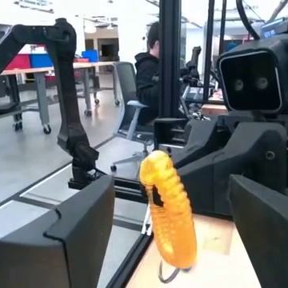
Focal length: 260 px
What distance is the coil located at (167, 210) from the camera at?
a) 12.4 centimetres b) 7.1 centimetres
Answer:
a) 12.4 centimetres
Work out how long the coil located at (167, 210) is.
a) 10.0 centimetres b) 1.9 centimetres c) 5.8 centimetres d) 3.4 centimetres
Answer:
c) 5.8 centimetres
